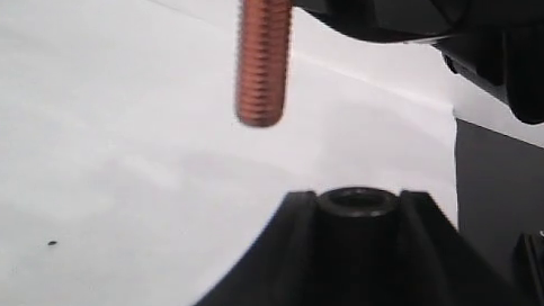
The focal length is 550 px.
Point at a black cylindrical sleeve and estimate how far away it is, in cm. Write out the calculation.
Position in the image: (356, 285)
Opposite edges: (317, 280), (398, 280)
Size in the image = 398 - 317 = 81 px
Real size ~ 1.5 cm
Distance from the camera = focal length * real size / size in the image = 550 * 1.5 / 81 = 10.2 cm
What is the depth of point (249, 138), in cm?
48.3
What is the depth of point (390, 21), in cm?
15.5
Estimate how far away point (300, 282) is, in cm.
8.4
